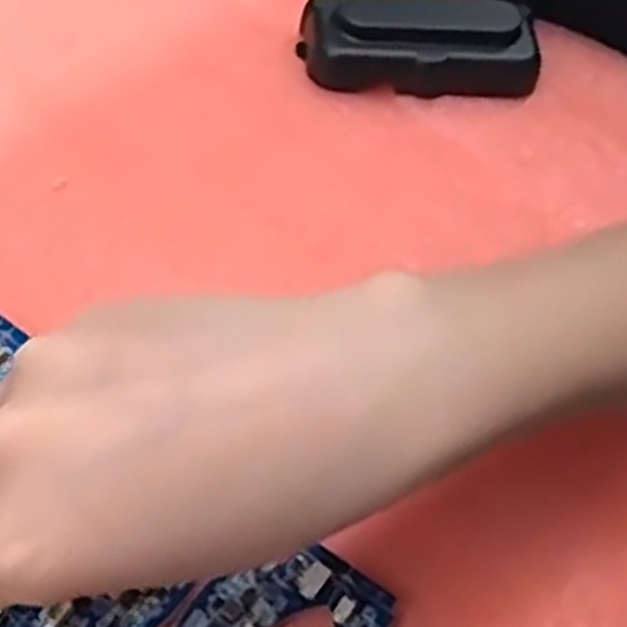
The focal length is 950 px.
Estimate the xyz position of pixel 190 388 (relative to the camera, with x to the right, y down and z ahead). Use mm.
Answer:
(-27, 16, 212)

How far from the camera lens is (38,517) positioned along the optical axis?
20.6cm

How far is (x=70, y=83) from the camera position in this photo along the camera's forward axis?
16.48 inches

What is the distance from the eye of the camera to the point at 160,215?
14.94 inches

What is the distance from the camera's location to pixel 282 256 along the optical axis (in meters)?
0.378

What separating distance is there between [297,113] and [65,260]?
0.126 meters

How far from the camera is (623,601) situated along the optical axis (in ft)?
1.050

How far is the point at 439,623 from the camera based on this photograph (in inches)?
12.06

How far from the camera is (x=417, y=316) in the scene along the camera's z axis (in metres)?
0.226

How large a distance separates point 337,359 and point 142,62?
0.876ft

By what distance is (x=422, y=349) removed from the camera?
222 millimetres

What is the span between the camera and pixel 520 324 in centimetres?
23.7

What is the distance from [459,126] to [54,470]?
27.5 cm

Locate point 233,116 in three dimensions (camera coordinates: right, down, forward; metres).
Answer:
(-0.036, -0.088, 0.415)

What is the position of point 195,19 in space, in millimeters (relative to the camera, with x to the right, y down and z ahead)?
(-58, -144, 451)
